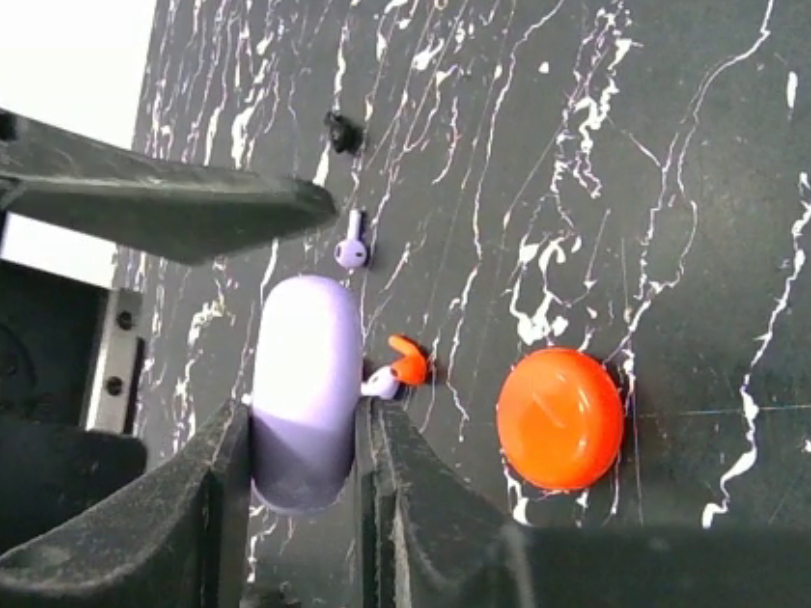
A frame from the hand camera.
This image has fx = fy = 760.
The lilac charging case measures two centimetres across.
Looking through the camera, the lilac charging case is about fourteen centimetres away.
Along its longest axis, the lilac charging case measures five centimetres.
